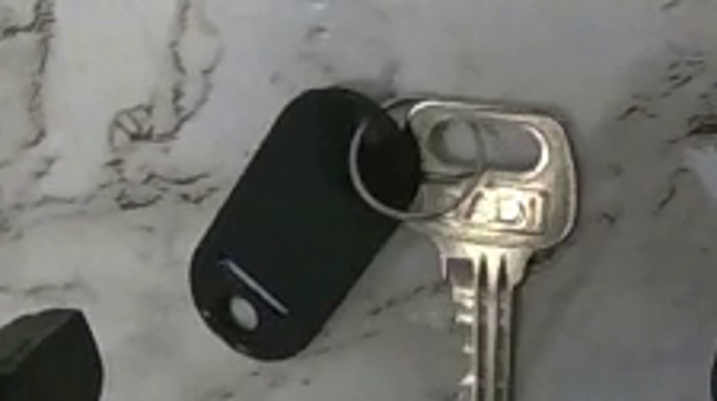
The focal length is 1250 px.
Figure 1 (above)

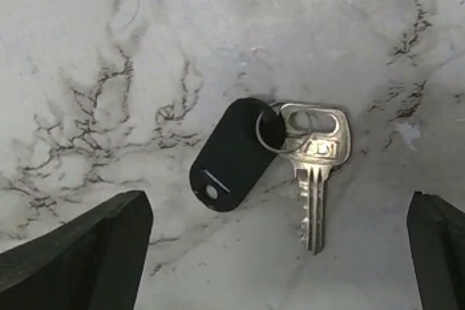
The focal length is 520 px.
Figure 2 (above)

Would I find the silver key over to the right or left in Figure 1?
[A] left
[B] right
[B] right

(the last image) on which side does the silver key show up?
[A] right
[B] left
[A] right

